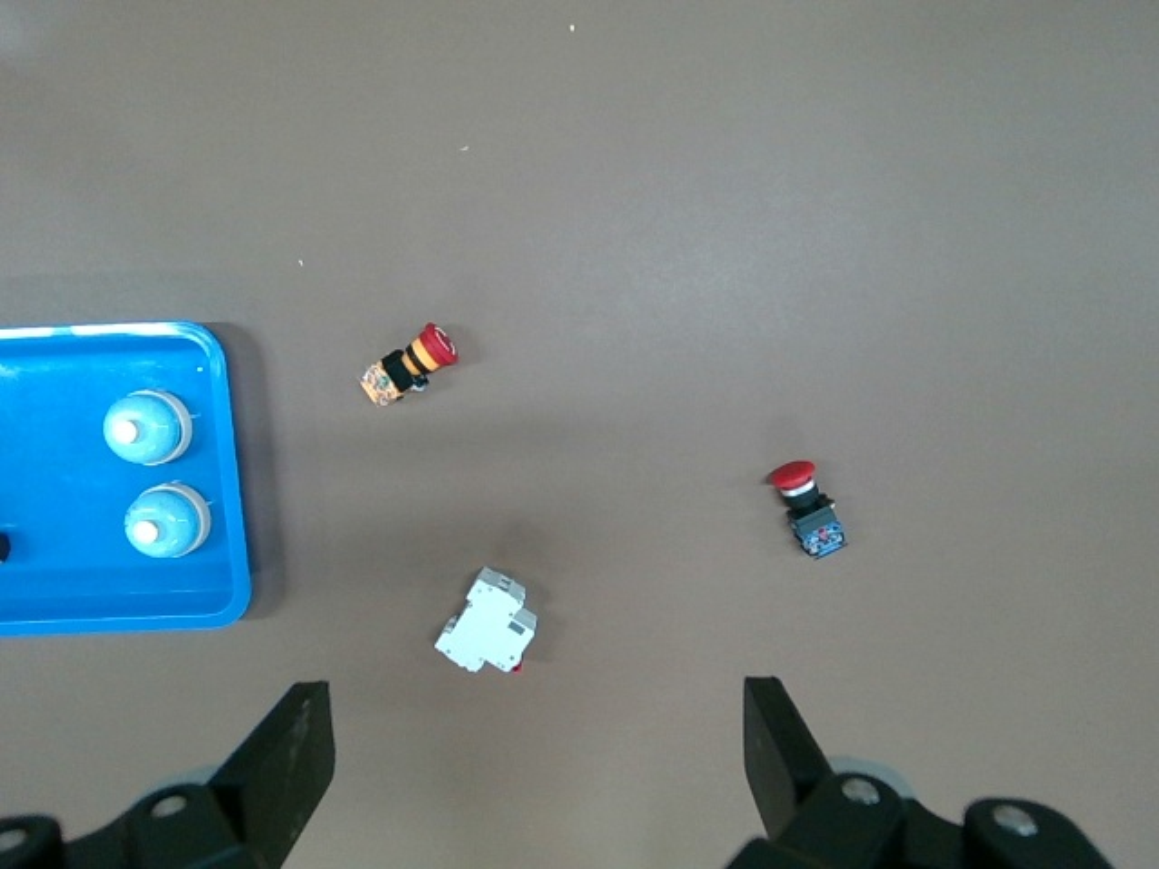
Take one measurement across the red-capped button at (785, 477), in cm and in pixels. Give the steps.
Actual span ≈ 3.6 cm
Opposite edges: (770, 481), (814, 470)
Apparent span = √((814 − 770)² + (481 − 470)²) = 45 px
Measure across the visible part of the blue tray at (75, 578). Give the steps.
Actual span ≈ 26.5 cm
Opposite edges: (115, 324), (125, 630)
Apparent span = √((125 − 115)² + (630 − 324)²) = 306 px
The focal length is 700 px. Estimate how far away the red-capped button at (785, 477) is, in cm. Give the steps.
Distance from the camera = focal length × actual span / apparent span = 700 × 3.6 / 45 = 56.0 cm
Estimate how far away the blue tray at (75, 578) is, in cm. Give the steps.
Distance from the camera = focal length × actual span / apparent span = 700 × 26.5 / 306 = 60.6 cm
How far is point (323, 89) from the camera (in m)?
0.567
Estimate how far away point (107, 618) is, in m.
0.609
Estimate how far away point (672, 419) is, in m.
0.600
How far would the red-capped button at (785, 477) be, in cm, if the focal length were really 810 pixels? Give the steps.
Distance from the camera = focal length × actual span / apparent span = 810 × 3.6 / 45 = 64.8 cm
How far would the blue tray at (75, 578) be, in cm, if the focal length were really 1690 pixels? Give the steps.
Distance from the camera = focal length × actual span / apparent span = 1690 × 26.5 / 306 = 146.4 cm
